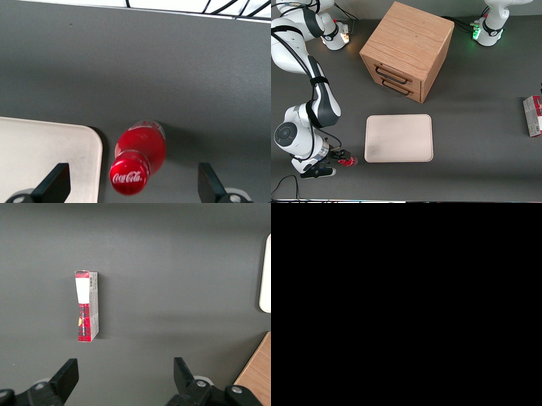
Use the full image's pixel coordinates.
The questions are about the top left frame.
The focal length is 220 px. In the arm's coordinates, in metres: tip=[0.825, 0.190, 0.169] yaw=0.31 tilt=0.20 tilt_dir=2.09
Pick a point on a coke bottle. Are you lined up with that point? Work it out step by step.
Coke bottle: pixel (137, 157)
Where the gripper would land: (133, 163)
Offset right in the picture ≈ 0.003 m
Offset up in the picture ≈ 0.002 m
Picture right, in the arm's axes = (cos(yaw), sin(yaw)) = (cos(0.31), sin(0.31)) = (0.952, 0.305)
Picture up, in the arm's axes = (-sin(yaw), cos(yaw)) = (-0.305, 0.952)
Move = offset right · picture right + offset up · picture up = 0.003 · (0.952, 0.305) + 0.002 · (-0.305, 0.952) = (0.002, 0.003) m
Target = tip + move = (0.825, 0.190) + (0.002, 0.003) = (0.827, 0.193) m
Length of the move = √(0.002² + 0.003²) = 0.004 m
Lined up (within 0.02 m)? 0.004 < 0.02, so yes
